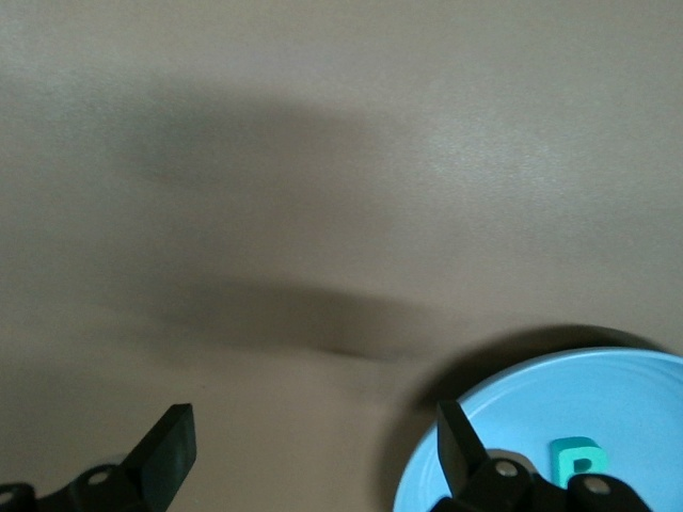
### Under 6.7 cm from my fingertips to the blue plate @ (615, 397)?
No.

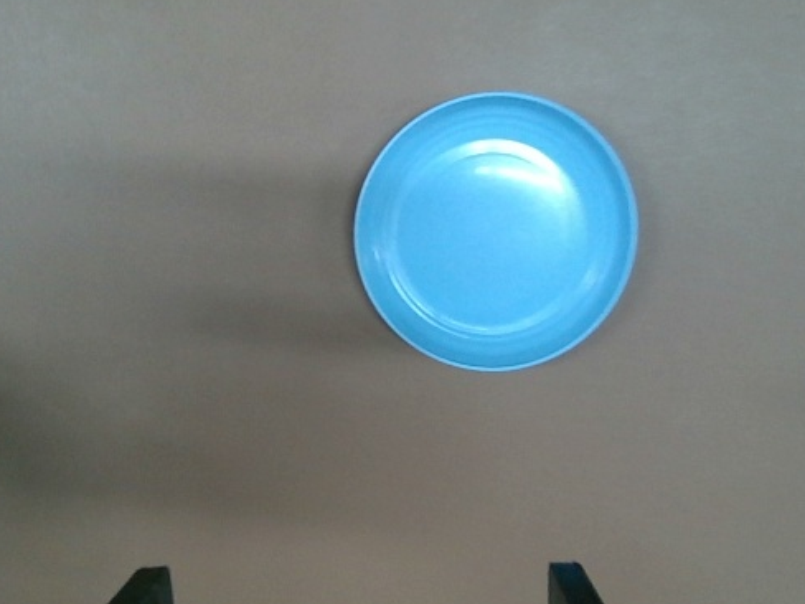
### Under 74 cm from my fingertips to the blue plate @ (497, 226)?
Yes.

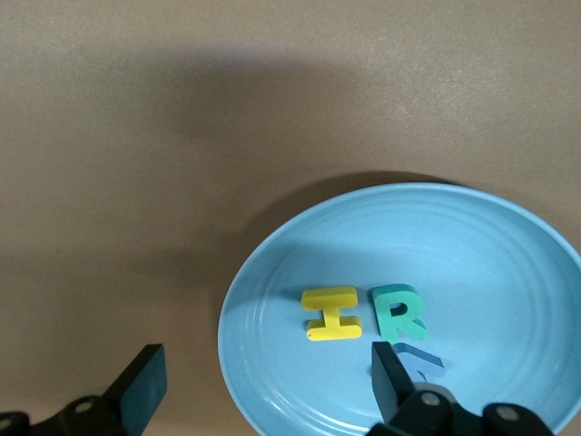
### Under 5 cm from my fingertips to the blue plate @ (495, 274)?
No.

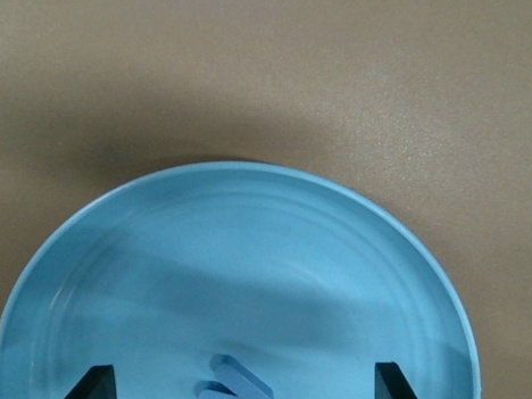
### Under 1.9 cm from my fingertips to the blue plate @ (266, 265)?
No.

